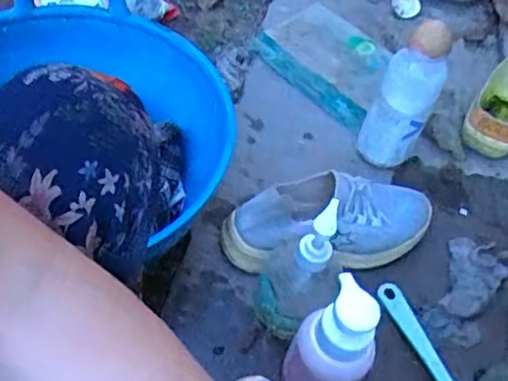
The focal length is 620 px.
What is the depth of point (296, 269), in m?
0.559
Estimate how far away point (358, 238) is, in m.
0.634
